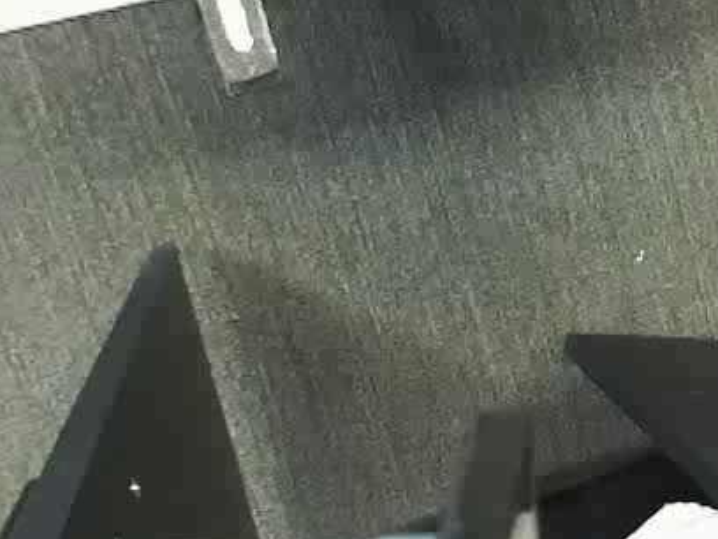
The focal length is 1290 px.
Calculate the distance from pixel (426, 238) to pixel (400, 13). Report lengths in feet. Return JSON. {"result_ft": 0.7}
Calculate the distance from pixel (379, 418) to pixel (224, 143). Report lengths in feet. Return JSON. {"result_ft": 0.9}
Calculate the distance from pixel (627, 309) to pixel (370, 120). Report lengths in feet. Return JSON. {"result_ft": 1.0}
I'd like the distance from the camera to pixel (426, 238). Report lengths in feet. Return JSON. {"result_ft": 4.0}
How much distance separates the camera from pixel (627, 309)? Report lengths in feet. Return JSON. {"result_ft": 4.1}
